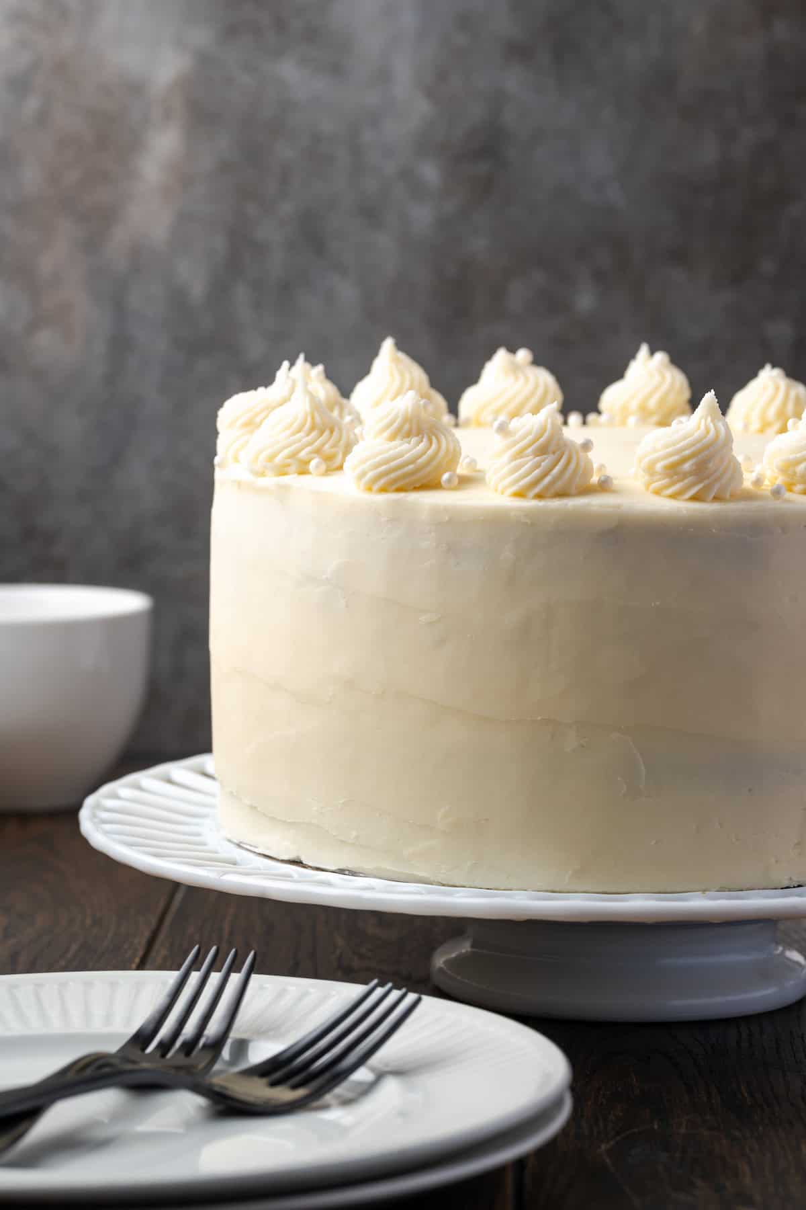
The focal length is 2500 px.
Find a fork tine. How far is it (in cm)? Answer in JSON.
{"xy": [329, 1040], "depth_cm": 55.9}
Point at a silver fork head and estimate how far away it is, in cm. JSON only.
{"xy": [317, 1066], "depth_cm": 54.9}
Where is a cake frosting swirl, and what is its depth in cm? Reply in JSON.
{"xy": [403, 448], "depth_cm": 70.7}
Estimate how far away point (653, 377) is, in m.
0.874
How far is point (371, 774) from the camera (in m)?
0.708
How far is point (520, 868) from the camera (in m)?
0.691
